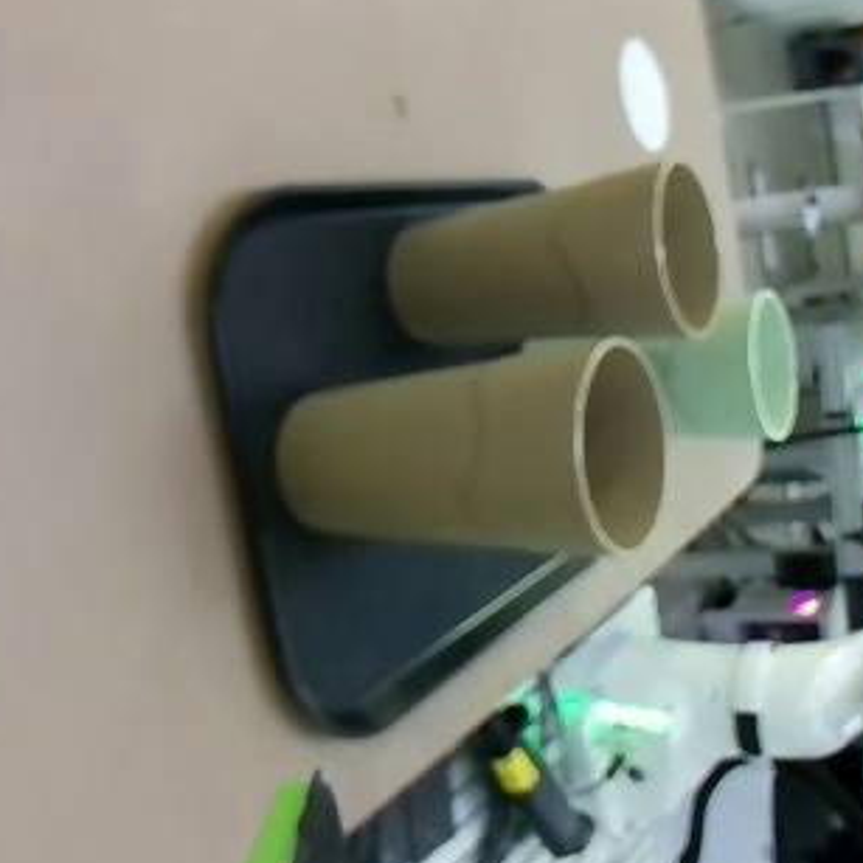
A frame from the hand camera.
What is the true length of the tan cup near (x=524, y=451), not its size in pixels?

6.7 in

